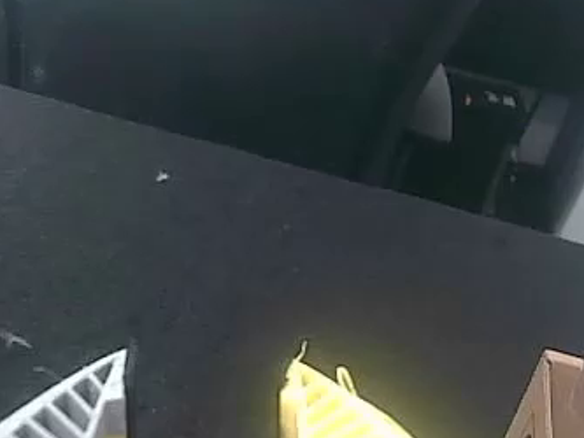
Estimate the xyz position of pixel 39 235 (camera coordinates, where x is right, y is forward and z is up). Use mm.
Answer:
(-121, 375, -8)

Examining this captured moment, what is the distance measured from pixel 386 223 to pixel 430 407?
14.1 cm

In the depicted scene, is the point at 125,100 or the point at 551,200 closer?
the point at 125,100

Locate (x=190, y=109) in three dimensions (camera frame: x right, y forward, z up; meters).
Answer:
(-0.106, 0.823, 0.114)

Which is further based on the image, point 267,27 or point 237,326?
point 267,27

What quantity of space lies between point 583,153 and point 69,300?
1.534 metres

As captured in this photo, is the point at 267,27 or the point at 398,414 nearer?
the point at 398,414

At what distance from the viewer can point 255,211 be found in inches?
17.06

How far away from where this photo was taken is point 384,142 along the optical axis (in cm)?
82.2

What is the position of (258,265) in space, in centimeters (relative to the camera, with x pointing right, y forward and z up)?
(-1.6, 39.2, -2.3)

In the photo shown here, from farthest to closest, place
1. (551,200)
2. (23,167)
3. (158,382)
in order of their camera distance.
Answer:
1. (551,200)
2. (23,167)
3. (158,382)

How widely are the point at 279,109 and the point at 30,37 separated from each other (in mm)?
297

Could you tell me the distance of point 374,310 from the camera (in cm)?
37.9

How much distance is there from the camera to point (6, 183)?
0.408 meters

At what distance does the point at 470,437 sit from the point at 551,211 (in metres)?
1.534

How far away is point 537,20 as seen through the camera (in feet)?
5.169

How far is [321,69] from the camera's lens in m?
0.776

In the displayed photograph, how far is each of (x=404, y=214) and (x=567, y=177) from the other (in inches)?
53.94

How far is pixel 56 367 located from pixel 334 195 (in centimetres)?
21.0

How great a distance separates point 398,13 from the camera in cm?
74.0

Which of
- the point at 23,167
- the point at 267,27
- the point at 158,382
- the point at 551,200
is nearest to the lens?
the point at 158,382

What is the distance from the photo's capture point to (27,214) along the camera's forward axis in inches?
15.24

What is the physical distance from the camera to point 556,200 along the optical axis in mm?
1761
